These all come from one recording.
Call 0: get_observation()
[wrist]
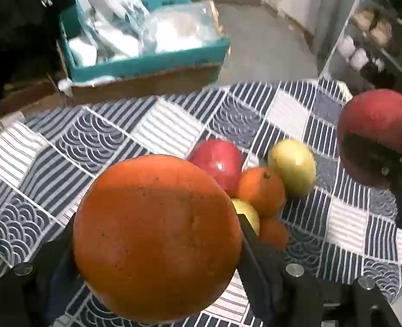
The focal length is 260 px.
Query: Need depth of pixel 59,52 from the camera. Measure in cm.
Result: 47.0
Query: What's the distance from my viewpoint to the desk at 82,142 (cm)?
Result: 30.1
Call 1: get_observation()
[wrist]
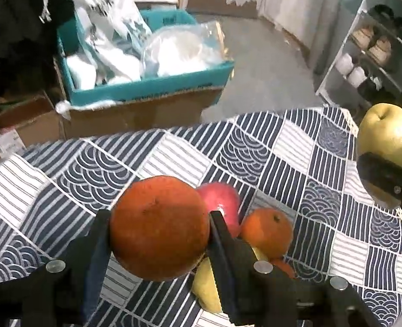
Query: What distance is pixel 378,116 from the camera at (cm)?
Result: 15.2
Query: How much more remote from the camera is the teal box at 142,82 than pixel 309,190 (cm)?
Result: 6.1
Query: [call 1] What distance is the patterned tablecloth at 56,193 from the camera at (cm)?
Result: 26.1
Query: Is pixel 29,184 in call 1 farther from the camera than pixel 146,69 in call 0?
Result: no
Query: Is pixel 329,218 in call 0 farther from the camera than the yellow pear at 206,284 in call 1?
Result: yes
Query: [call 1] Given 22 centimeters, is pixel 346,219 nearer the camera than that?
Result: no
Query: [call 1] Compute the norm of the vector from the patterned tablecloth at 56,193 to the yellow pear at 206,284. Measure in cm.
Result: 18.8
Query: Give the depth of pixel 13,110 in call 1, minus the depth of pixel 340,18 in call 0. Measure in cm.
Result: -57.4
